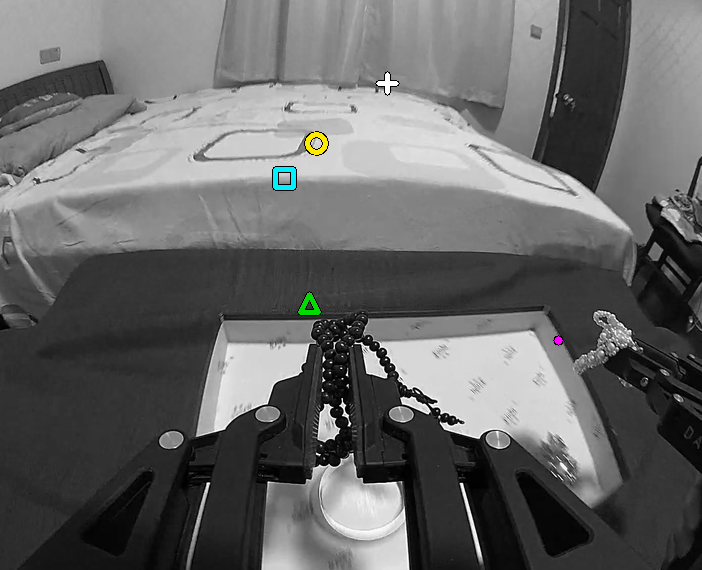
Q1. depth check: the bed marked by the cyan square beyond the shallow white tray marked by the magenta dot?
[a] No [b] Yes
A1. b

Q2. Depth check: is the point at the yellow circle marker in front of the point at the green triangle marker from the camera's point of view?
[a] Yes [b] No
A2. b

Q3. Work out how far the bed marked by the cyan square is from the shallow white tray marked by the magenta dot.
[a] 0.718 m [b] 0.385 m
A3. b

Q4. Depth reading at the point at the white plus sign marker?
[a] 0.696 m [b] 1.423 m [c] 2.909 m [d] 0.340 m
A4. b

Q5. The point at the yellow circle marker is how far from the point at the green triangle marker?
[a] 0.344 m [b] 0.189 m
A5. a

